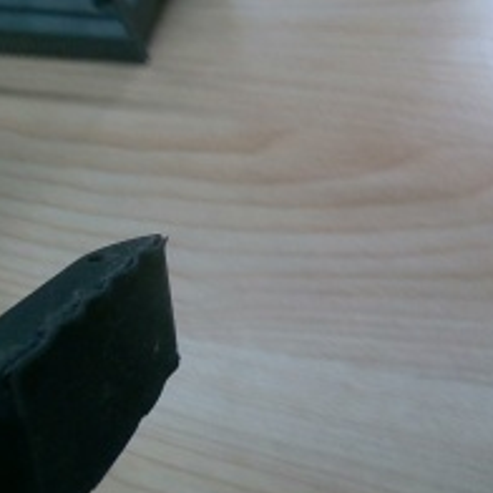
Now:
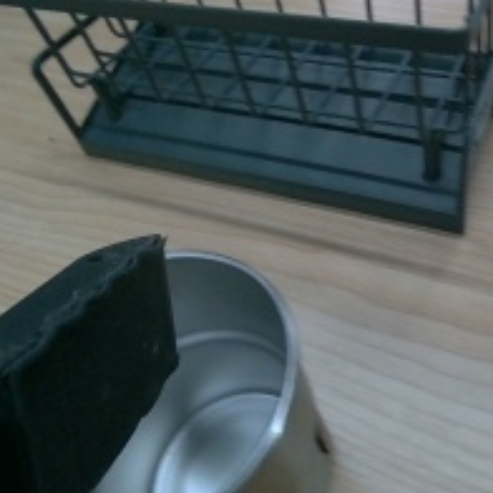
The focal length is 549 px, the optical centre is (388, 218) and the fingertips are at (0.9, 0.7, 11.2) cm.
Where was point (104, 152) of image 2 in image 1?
out of view
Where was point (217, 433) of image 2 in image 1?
out of view
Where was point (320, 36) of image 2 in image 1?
out of view
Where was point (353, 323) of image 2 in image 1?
[3, 158]
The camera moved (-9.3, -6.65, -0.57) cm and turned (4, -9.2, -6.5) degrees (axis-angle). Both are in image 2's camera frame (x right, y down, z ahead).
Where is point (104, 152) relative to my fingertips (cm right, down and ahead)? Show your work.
In image 1: out of view, so can't triangulate
Estimated depth ≈ 31.3 cm
Right of the camera ≈ -16.4 cm
Down from the camera ≈ -3.8 cm
From the fingertips = (right, down, depth) − fingertips = (-16.4, -3.8, 31.3) − (0.9, 0.7, 11.2) = (-17.3, -4.5, 20.1) cm
Would the fingertips close on that exact spot? no
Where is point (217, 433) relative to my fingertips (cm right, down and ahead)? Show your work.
In image 1: out of view, so can't triangulate
Estimated depth ≈ 19.3 cm
Right of the camera = (x − centre x) × depth ÷ focal length = (217 − 388) × 19.3 ÷ 549 = -6.0 cm
Down from the camera = (y − centre y) × depth ÷ focal length = (433 − 218) × 19.3 ÷ 549 = 7.6 cm
From the fingertips = (right, down, depth) − fingertips = (-6.0, 7.6, 19.3) − (0.9, 0.7, 11.2) = (-6.9, 6.9, 8.1) cm
Would the fingertips close on that exact spot? no
